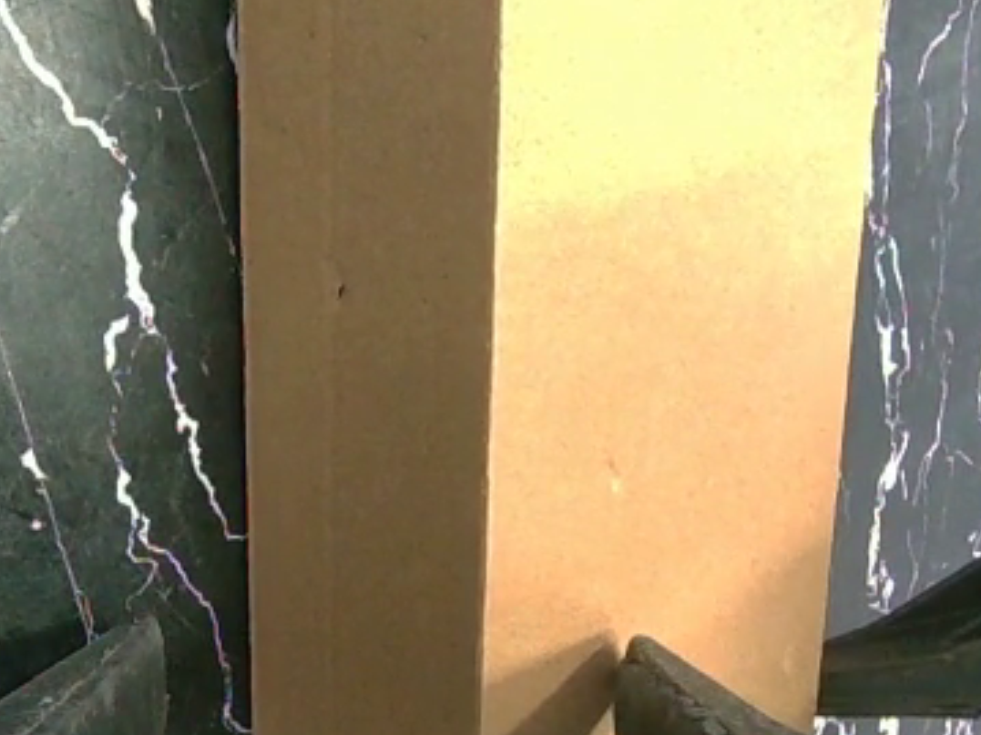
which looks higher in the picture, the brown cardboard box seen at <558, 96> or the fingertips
The brown cardboard box seen at <558, 96>.
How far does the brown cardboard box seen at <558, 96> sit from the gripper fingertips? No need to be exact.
Roughly 0.08 m.
